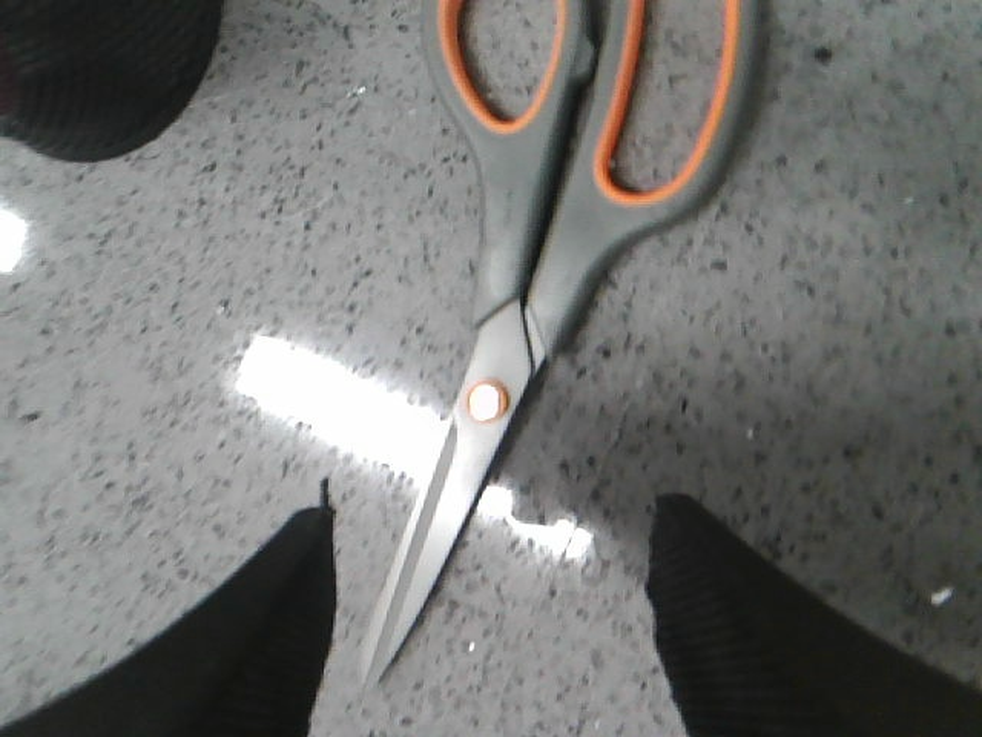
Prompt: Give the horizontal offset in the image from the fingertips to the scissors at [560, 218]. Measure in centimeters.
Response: right 1.5 cm

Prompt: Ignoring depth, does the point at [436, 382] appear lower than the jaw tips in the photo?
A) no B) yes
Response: A)

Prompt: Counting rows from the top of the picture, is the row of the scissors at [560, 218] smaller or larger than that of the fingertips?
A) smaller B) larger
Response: A)

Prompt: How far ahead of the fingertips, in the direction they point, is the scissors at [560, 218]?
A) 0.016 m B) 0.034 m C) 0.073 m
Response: C)

